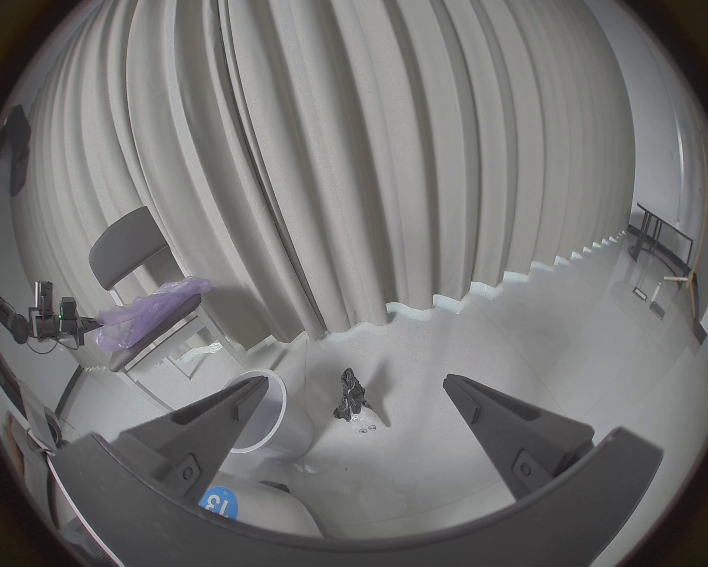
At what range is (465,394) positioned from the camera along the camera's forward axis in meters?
0.073

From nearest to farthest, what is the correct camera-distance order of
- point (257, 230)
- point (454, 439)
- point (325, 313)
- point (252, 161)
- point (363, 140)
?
point (454, 439), point (252, 161), point (363, 140), point (257, 230), point (325, 313)

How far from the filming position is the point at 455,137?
0.454 m

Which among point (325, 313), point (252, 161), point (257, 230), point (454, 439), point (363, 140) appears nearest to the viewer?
point (454, 439)

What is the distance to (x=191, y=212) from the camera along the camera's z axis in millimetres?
520

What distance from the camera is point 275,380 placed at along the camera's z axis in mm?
444

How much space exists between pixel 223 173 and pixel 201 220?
0.205 m

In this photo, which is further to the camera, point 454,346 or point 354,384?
point 454,346

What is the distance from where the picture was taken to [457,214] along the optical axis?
588 millimetres

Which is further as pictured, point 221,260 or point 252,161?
point 221,260

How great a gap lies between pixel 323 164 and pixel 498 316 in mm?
864

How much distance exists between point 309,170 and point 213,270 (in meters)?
0.519

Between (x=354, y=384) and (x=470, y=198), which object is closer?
(x=354, y=384)

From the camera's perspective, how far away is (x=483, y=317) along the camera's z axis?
0.700 metres

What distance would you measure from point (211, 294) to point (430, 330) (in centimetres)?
89.6

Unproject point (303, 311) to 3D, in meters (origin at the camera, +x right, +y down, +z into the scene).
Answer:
(-0.192, 0.100, 0.702)

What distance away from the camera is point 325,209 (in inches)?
22.32

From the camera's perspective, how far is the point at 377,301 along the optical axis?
0.716 meters

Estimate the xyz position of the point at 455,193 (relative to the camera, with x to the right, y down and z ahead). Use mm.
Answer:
(338, -304, 554)

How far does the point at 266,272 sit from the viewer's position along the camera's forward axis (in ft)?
2.188

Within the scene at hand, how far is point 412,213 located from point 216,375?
108.7 centimetres

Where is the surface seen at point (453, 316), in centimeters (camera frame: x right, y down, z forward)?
(42.7, 13.7, 75.5)

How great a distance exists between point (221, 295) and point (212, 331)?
0.730ft
